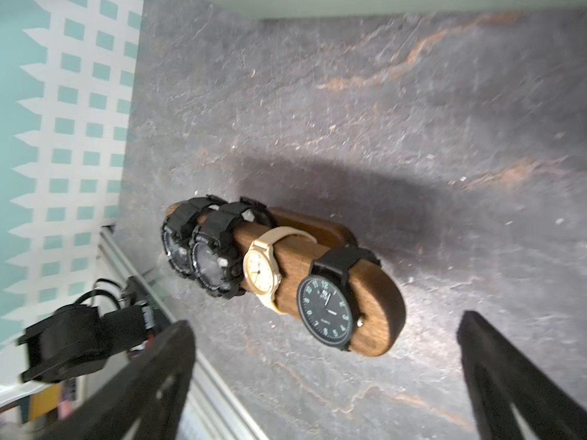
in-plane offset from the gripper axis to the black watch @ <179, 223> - 12.6 cm left, 5.1 cm down
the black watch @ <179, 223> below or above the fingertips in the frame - above
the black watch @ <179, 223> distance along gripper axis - 14.1 cm
